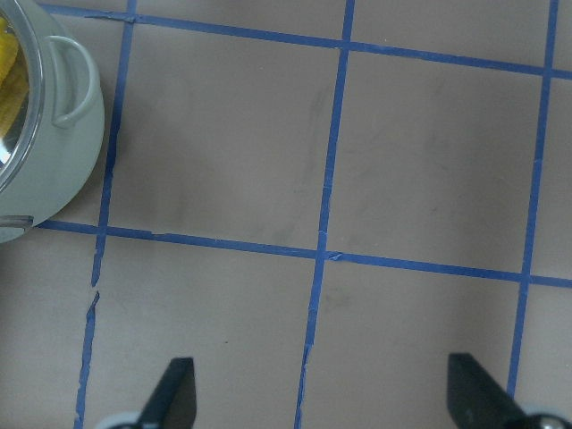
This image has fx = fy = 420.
<question>What distance lies between the pot at (54, 152) and the tips of the gripper? A rough figure will do.</question>
<answer>12 inches.</answer>
